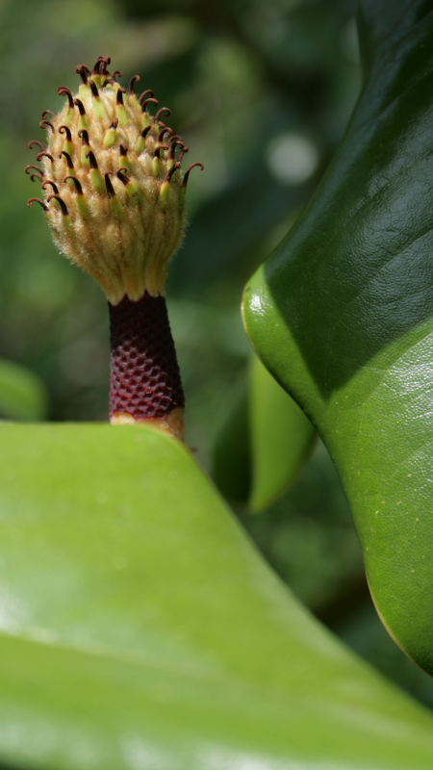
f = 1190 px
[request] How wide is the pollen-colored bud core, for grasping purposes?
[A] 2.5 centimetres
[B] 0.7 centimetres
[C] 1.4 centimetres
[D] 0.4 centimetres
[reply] A
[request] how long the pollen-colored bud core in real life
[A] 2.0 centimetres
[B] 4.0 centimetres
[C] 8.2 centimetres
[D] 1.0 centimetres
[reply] B
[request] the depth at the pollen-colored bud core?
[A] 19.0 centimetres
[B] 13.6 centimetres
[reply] A
